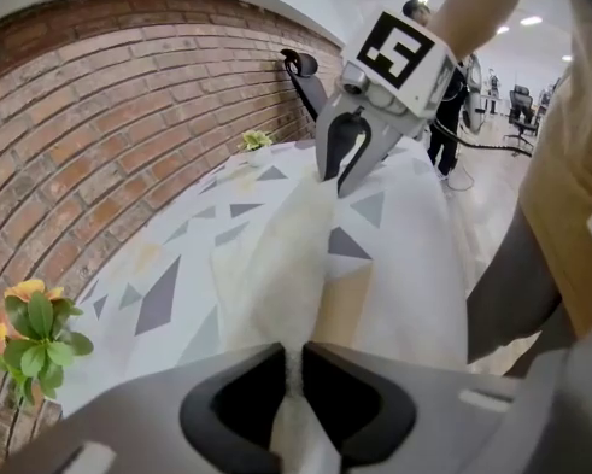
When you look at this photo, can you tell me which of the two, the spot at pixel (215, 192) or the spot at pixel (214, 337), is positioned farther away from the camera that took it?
spot at pixel (215, 192)
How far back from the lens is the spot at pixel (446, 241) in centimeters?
14.9
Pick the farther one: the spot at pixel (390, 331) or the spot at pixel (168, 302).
spot at pixel (168, 302)
